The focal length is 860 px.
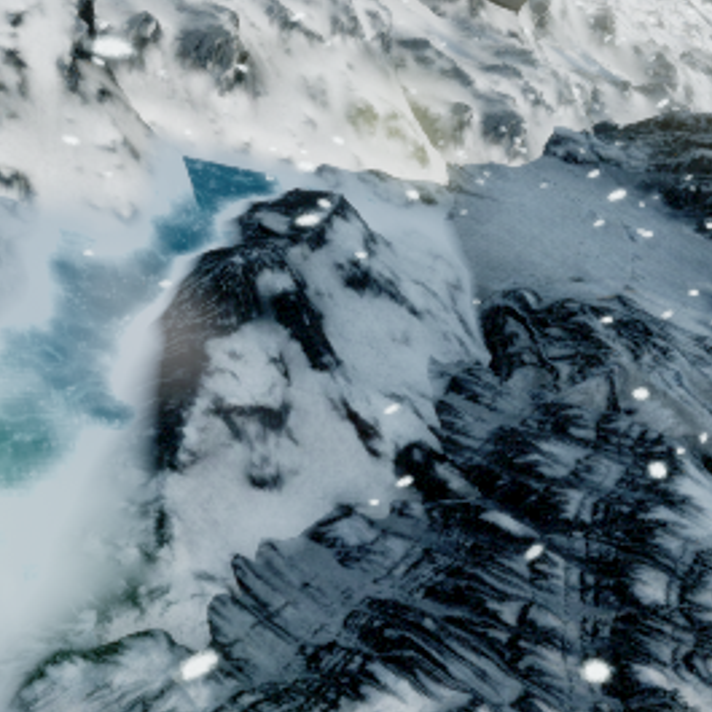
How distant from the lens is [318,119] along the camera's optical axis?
9643mm

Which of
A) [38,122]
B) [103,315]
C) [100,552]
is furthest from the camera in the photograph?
[38,122]

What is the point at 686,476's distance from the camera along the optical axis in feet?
19.9

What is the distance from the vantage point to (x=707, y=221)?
1198 centimetres

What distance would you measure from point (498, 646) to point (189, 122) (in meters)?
5.78

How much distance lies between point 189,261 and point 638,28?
19575 millimetres

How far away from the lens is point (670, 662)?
458 cm

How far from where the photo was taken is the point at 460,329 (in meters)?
8.13

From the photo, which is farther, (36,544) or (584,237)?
(584,237)

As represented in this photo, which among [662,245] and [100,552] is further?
[662,245]

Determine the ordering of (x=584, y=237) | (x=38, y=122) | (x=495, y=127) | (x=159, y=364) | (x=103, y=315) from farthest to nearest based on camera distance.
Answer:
(x=495, y=127), (x=584, y=237), (x=38, y=122), (x=103, y=315), (x=159, y=364)

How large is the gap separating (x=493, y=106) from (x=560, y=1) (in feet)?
28.1

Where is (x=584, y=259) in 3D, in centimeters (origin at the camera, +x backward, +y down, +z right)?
(-1014, -119, 262)

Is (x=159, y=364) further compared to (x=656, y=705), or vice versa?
(x=159, y=364)

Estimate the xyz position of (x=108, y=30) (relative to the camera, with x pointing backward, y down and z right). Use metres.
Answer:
(-7.94, -3.22, -2.45)

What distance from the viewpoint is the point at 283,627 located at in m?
4.59

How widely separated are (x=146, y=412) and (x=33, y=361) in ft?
2.84

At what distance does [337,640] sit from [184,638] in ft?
2.46

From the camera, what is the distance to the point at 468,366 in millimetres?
7730

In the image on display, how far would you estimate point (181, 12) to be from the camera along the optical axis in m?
8.53

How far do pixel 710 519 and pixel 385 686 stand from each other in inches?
102

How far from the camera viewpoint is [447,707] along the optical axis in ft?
13.8

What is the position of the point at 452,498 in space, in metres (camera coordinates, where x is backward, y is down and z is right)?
(-5.96, 0.88, 0.61)
